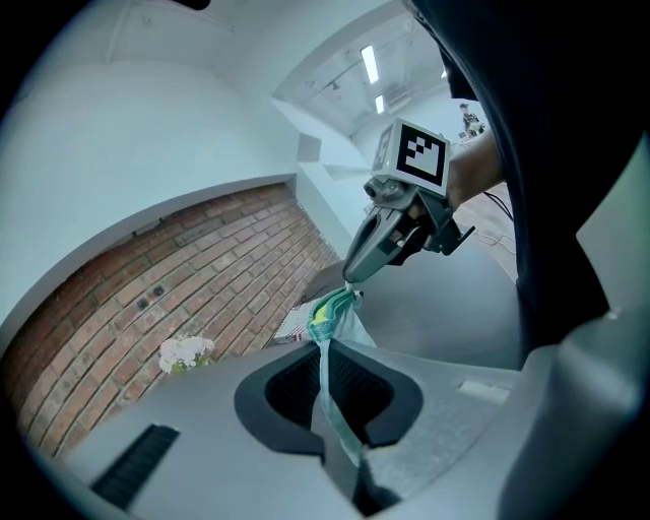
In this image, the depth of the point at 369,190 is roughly 0.184 meters.
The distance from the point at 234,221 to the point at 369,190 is 0.732 meters.
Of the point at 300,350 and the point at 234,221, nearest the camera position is the point at 300,350.
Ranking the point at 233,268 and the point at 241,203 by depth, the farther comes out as the point at 241,203.
